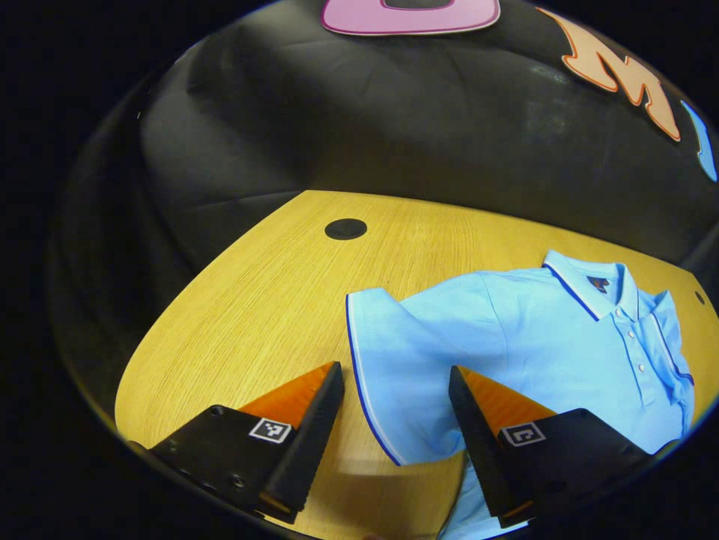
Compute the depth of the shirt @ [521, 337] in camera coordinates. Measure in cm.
15.9
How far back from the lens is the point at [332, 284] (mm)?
230
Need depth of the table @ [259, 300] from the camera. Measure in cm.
21.5
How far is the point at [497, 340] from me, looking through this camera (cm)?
16.2
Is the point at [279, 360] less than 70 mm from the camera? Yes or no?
no
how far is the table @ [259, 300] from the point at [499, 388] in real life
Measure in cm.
21.0
